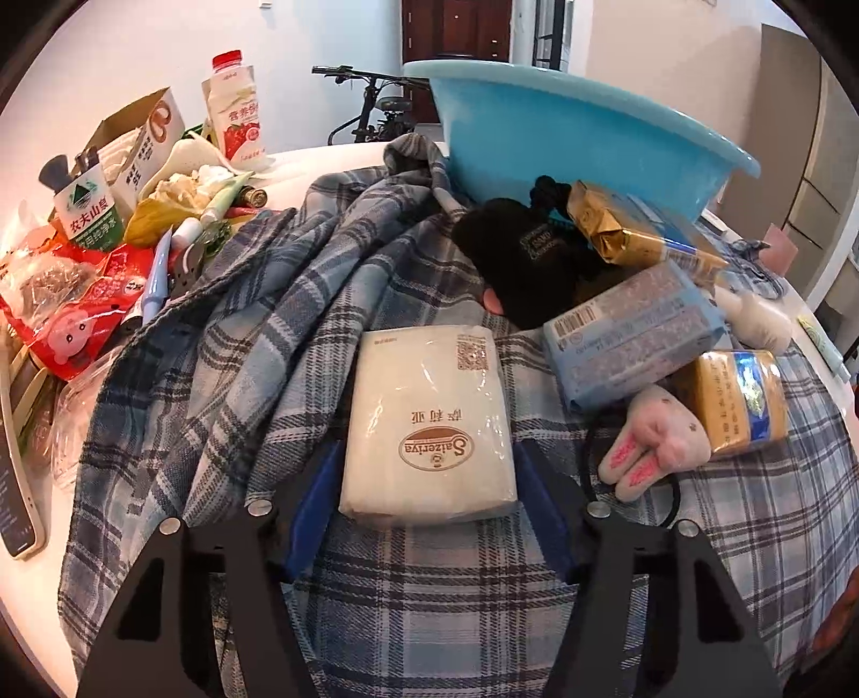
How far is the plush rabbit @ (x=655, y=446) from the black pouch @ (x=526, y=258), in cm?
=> 10.1 cm
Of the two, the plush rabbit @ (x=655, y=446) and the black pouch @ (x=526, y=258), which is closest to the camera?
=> the plush rabbit
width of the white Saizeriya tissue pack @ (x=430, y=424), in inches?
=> 2.1 in
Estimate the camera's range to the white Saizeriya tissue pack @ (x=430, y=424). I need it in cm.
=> 10.6 cm
